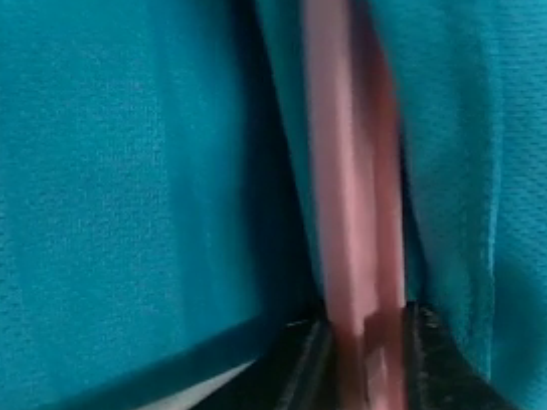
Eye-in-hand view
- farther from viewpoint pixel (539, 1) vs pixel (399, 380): pixel (399, 380)
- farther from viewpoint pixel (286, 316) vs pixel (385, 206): pixel (286, 316)
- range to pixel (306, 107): 0.124 m
